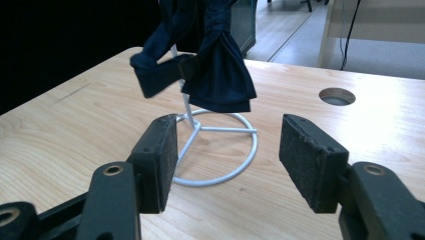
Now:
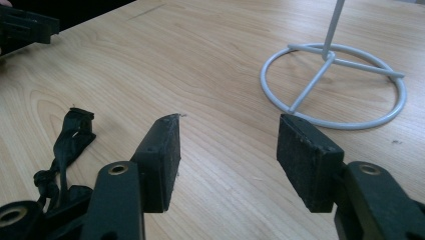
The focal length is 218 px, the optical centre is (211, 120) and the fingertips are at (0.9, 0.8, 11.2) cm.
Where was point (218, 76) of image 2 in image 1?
[120, 151]
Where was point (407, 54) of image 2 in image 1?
[267, 109]
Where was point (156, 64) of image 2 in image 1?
[71, 147]
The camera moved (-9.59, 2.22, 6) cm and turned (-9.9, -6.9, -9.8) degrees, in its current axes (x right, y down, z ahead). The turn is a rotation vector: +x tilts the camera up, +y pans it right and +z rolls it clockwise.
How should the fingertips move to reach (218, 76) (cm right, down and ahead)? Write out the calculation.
In image 1: (120, 151)
Lens distortion: small
With the camera's turn undone = (120, 151) rotated by (9.9, 6.9, 9.8) degrees = (149, 100)
Parallax in x = 149 - 218 = -69 px
Pixels from centre = 149 - 211 = -62 px
Depth = (focal length * move right - pixels from centre * move ahead) / parallax = (218 * (-9.59) - (-62) * 6) / (-69) = (-2090.62 - (-372)) / (-69) = -1718.62 / (-69) = 24.9 cm
Right of the camera = (x - centre x) * depth / focal length = (218 - 211) * 24.9 / 218 = 0.8 cm
Down from the camera = (y - centre y) * depth / focal length = (76 - 120) * 24.9 / 218 = -5.0 cm
Offset = (right, down, depth) - fingertips = (0.8, -5.0, 24.9) - (0.9, 0.8, 11.2) = (-0.1, -5.8, 13.7) cm
If I closed now, would that point be between the fingertips? no
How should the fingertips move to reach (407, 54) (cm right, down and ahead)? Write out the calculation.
In image 1: (267, 109)
Lens distortion: small
With the camera's turn undone = (267, 109) rotated by (9.9, 6.9, 9.8) degrees = (302, 82)
Parallax in x = 302 - 407 = -105 px
Pixels from centre = 302 - 211 = 91 px
Depth = (focal length * move right - pixels from centre * move ahead) / parallax = (218 * (-9.59) - 91 * 6) / (-105) = (-2090.62 - 546) / (-105) = -2636.62 / (-105) = 25.1 cm
Right of the camera: about 22.8 cm
Down from the camera: about -7.7 cm
Offset = (right, down, depth) - fingertips = (22.8, -7.7, 25.1) - (0.9, 0.8, 11.2) = (21.9, -8.5, 13.9) cm
If I closed now, would that point be between the fingertips? no
